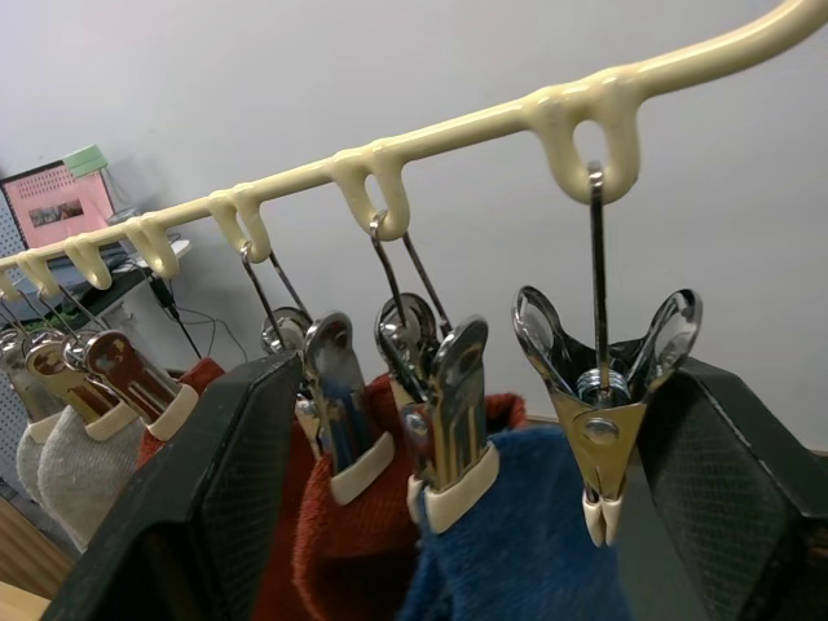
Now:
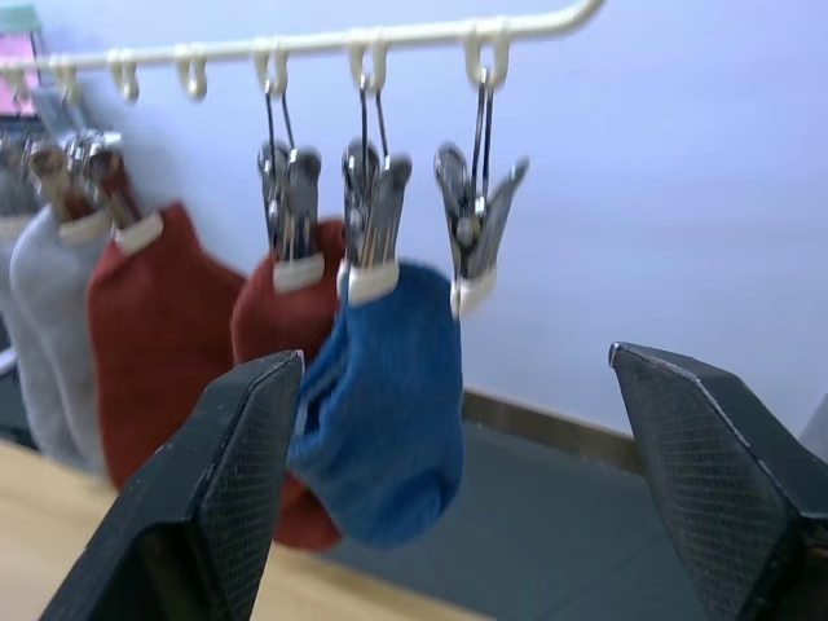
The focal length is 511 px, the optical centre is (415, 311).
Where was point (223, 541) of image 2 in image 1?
on the gripper
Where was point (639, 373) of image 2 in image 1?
on the gripper
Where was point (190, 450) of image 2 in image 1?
on the gripper
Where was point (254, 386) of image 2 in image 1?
on the gripper
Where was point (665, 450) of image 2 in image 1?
on the gripper
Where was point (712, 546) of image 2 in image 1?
on the gripper
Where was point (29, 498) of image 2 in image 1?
out of view
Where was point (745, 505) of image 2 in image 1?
on the gripper
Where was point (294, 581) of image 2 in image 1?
out of view
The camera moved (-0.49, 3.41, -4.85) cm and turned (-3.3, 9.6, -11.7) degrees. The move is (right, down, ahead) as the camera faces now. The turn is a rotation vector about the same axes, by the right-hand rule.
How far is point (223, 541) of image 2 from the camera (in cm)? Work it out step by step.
In image 1: it moves with the camera, so can't triangulate
Depth ≈ 6.4 cm
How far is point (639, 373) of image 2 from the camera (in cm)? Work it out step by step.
In image 1: it moves with the camera, so can't triangulate
Depth ≈ 9.5 cm
